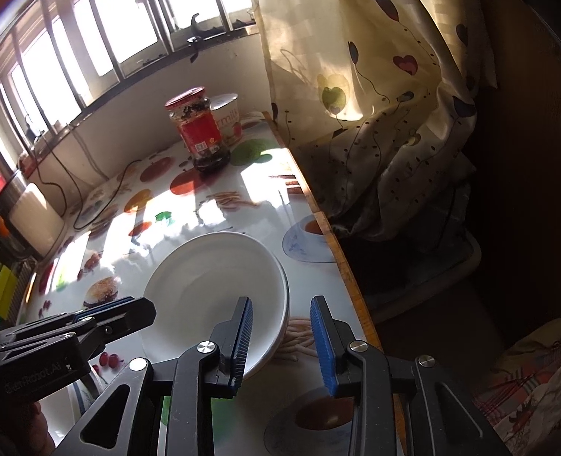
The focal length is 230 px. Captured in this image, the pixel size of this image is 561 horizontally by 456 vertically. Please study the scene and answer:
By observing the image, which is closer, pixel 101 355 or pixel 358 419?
pixel 358 419

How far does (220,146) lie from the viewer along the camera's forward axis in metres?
0.338

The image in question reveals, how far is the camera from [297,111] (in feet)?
1.350

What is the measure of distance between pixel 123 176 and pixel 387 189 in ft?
2.019

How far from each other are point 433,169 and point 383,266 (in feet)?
0.898

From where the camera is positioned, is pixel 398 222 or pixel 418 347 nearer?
pixel 398 222

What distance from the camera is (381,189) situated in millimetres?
383

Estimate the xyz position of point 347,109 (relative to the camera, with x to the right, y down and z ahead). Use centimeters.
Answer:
(11.1, -20.1, 33.7)

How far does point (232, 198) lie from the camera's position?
294 millimetres

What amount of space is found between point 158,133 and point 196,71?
0.187 metres

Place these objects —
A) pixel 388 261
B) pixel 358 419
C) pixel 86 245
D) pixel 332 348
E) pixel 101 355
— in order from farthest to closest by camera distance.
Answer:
pixel 388 261 > pixel 86 245 > pixel 101 355 > pixel 332 348 > pixel 358 419

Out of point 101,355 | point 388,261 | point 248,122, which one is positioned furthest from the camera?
point 388,261

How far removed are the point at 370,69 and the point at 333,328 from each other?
0.428m

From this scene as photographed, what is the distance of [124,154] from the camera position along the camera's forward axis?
0.500 meters

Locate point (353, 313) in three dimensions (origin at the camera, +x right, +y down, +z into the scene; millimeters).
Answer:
(57, 66, 164)

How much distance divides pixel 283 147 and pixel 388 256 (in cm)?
36.9

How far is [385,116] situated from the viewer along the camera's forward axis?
34.2cm

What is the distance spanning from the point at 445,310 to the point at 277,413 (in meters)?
0.671

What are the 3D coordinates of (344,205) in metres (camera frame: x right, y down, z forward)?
(0.124, -0.044, 0.433)

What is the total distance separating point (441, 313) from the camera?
0.538m

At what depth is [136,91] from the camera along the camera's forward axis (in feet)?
1.326

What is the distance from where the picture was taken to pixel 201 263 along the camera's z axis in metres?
0.166

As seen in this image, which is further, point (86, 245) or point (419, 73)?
point (86, 245)
